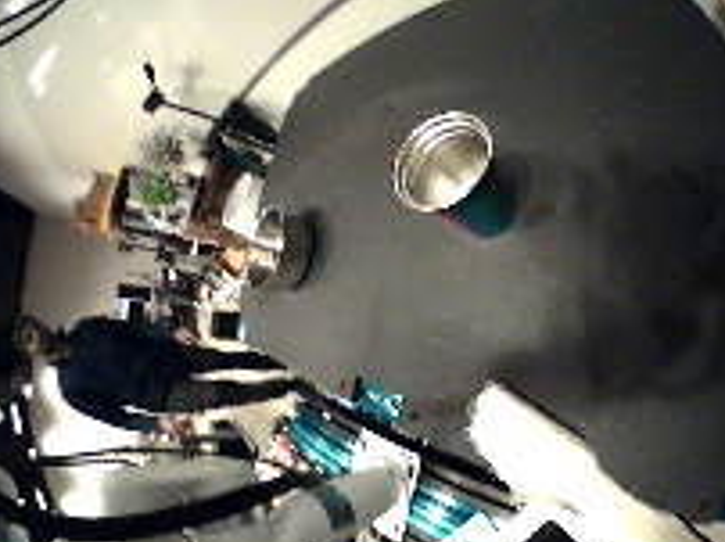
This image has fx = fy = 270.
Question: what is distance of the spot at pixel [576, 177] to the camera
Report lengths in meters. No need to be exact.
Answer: 0.25 meters

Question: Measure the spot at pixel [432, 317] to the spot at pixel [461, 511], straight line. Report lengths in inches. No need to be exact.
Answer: 13 inches

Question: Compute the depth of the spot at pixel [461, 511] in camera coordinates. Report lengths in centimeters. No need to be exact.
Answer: 32 centimeters

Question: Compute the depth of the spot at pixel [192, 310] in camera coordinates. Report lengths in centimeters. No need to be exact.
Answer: 399 centimeters

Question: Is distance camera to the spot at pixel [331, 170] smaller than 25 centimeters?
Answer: no

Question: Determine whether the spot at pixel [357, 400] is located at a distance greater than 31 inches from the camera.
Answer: no

